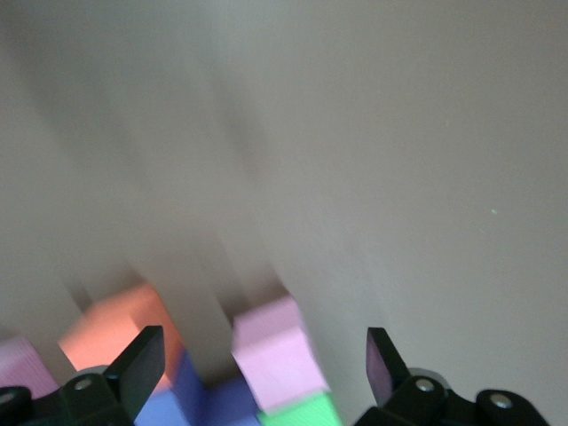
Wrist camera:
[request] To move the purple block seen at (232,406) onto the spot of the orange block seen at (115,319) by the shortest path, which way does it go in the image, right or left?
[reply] Left.
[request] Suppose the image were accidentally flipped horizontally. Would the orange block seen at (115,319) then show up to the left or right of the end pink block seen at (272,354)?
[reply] Right.
